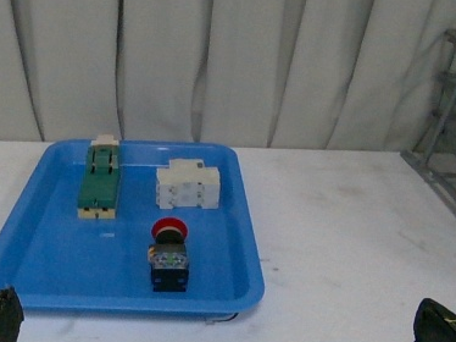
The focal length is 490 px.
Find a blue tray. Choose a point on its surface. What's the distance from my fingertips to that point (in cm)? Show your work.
Where the fingertips would meet: pixel (208, 294), depth ≈ 10.2 cm
Blue tray: pixel (45, 259), depth ≈ 50.9 cm
Forward = object depth - fingertip depth = 50.9 - 10.2 = 40.7 cm
Right of the fingertips ≈ -13.4 cm
Down from the fingertips ≈ 5.0 cm
Total distance = √(forward² + right² + down²) = √(40.7² + (-13.4)² + 5.0²) = 43.1 cm
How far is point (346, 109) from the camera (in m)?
0.687
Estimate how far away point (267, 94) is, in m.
0.678
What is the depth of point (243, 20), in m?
0.616
